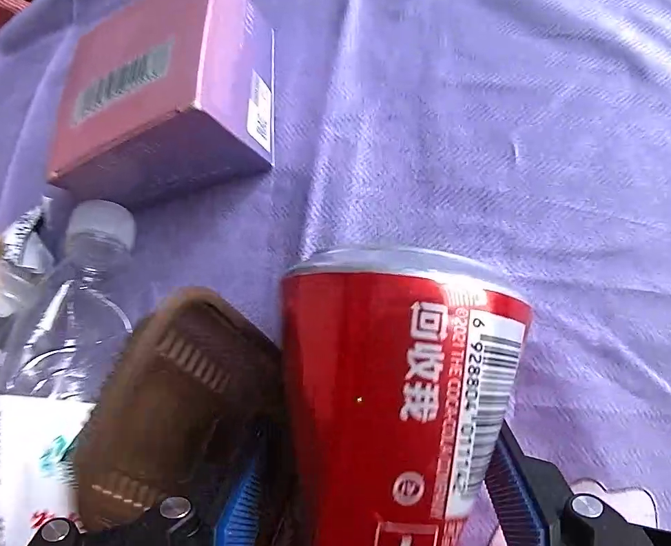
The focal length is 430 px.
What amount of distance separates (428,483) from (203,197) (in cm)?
14.1

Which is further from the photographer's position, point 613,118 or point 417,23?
point 417,23

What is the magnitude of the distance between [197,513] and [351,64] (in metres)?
0.160

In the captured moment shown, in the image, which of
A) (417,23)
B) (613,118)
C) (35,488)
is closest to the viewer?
(35,488)

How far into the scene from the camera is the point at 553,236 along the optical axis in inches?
4.89

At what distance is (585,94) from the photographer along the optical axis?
0.127 metres

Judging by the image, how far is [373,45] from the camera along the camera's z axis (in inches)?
6.15

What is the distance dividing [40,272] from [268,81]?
149mm

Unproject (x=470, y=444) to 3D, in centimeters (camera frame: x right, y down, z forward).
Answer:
(2.4, 3.1, 7.0)

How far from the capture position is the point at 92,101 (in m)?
0.129

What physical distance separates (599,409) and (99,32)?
23.7cm

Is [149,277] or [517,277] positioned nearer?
[517,277]

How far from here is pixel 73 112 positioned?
133 millimetres

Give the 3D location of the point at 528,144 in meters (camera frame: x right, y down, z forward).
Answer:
(0.065, -0.046, 0.131)

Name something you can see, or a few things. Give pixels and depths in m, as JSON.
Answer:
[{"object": "lavender floral tablecloth", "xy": [583, 109], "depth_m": 0.127}]

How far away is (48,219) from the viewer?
0.205 meters

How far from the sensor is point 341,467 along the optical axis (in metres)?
0.070

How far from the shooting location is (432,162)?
0.461 ft
